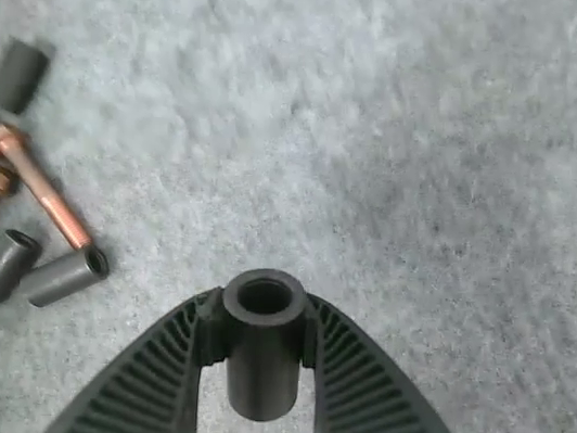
range to pixel x=552, y=353: 18.8 centimetres
estimated depth of pixel x=431, y=93: 21.4 centimetres
depth to pixel x=41, y=9: 26.5 centimetres
proximity winner pixel x=280, y=410 vs pixel x=538, y=230: pixel x=280, y=410
pixel x=171, y=78 distance to camera: 24.1 centimetres
